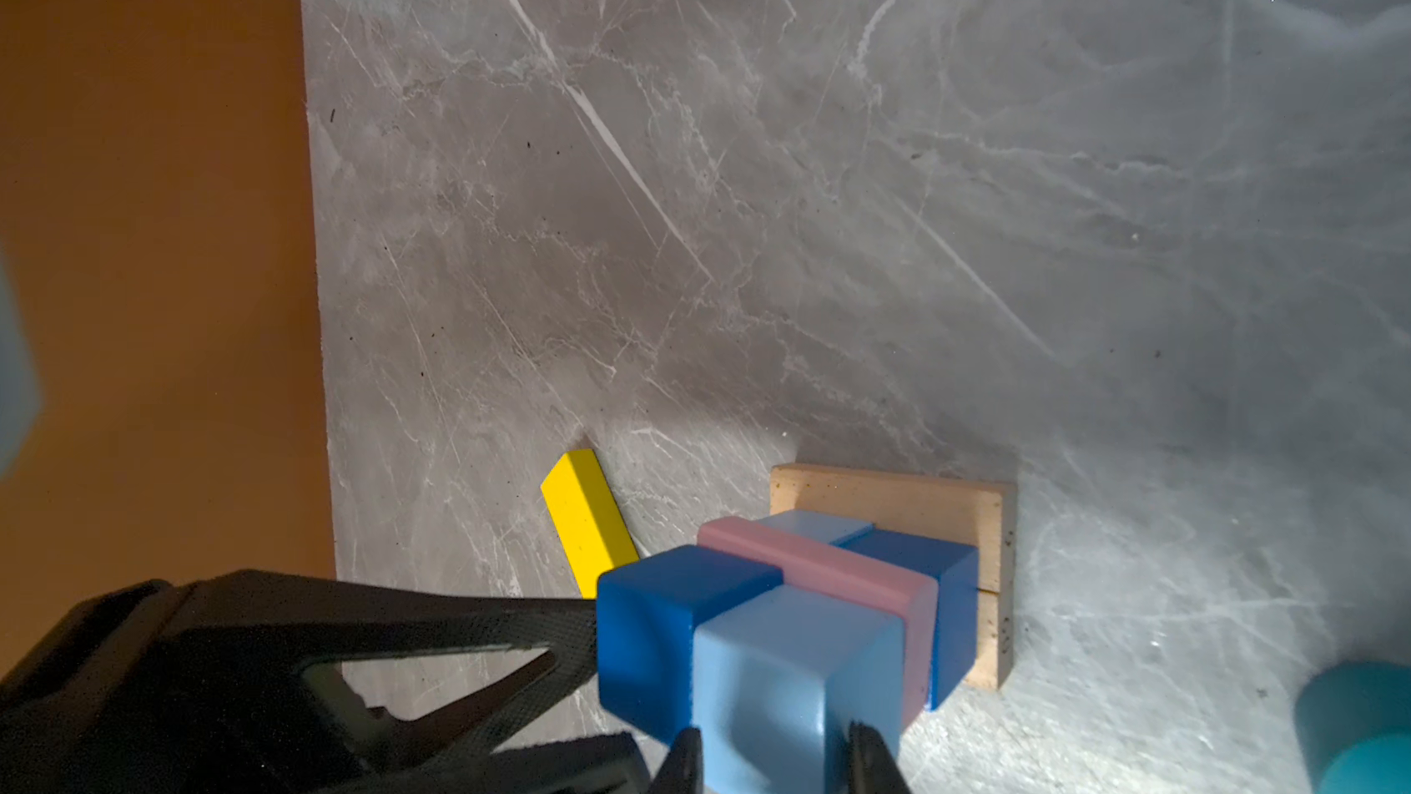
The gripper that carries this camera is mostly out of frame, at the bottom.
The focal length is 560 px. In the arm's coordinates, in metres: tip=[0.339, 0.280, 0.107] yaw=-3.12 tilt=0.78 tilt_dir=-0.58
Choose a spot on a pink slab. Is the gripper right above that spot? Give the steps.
Pink slab: at (819, 567)
Where the gripper would land: (773, 755)
Gap right in the image ≈ -0.012 m (measured parallel to the ground, though from here the point appears right of the landing spot)
Gap up in the image ≈ 0.021 m
Image right, in the arm's axes = (cos(yaw), sin(yaw)) = (cos(-3.12), sin(-3.12)) = (-1.000, -0.022)
Image up, in the arm's axes = (-sin(yaw), cos(yaw)) = (0.022, -1.000)
Move = gap right × image right + gap up × image up = -0.012 × (-1.000, -0.022) + 0.021 × (0.022, -1.000) = (0.012, -0.021) m
Goal = tip + move = (0.339, 0.280) + (0.012, -0.021) = (0.351, 0.259) m
Distance to move = √(0.012² + (-0.021)²) = 0.024 m
Lined up (within 0.02 m)? 0.024 ≥ 0.02, so no
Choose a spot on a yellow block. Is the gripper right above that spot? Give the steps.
Yellow block: at (580, 501)
Where the gripper would land: (773, 755)
Gap right in the image ≈ -0.169 m
Gap up in the image ≈ 0.014 m
Image right, in the arm's axes = (cos(yaw), sin(yaw)) = (cos(-3.12), sin(-3.12)) = (-1.000, -0.022)
Image up, in the arm's axes = (-sin(yaw), cos(yaw)) = (0.022, -1.000)
Move = gap right × image right + gap up × image up = -0.169 × (-1.000, -0.022) + 0.014 × (0.022, -1.000) = (0.169, -0.010) m
Goal = tip + move = (0.339, 0.280) + (0.169, -0.010) = (0.508, 0.270) m
Distance to move = √(0.169² + (-0.010)²) = 0.169 m
Lined up (within 0.02 m)? 0.169 ≥ 0.02, so no
